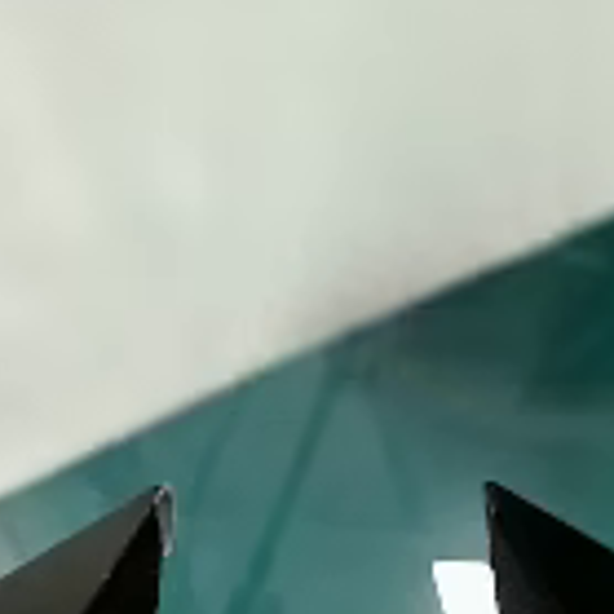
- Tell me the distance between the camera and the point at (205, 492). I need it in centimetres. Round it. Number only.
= 24
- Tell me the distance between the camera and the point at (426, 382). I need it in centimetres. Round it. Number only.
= 21
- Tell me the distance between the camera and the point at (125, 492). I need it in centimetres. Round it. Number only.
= 25
